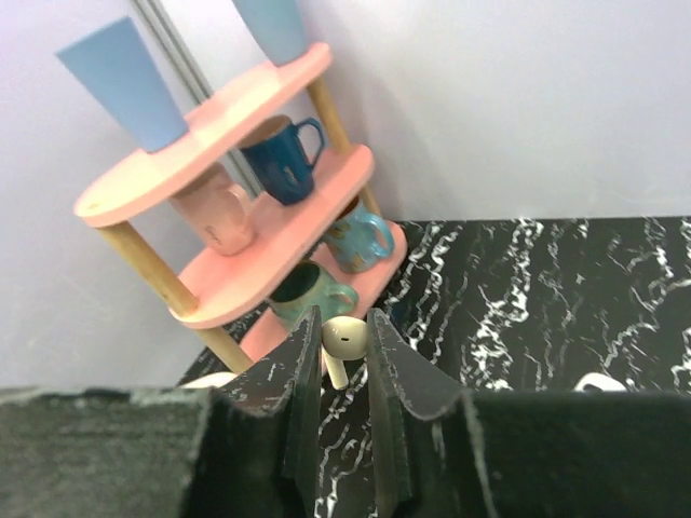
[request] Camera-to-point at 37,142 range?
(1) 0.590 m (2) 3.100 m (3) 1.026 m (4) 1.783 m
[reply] 1
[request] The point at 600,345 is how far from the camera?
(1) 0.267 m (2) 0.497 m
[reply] 2
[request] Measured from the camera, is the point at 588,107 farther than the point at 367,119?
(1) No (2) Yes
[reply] 1
